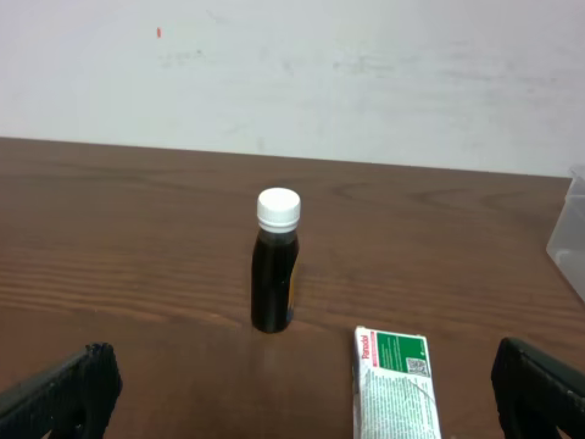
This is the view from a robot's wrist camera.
What width must the gripper clear to close on the white cap? No need to be exact.
Answer:
3 cm wide.
teleop here, will the small dark bottle fit between the pads at 6.8 cm open?
Answer:
Yes
How distant is the white cap at pixel (x=278, y=200) from the small dark bottle at pixel (x=276, y=251)? No need to be exact.
Answer:
That's roughly 4 cm.
Could you check which is nearer to the camera, the green-and-white box or the small dark bottle?
Answer:
Should be the green-and-white box.
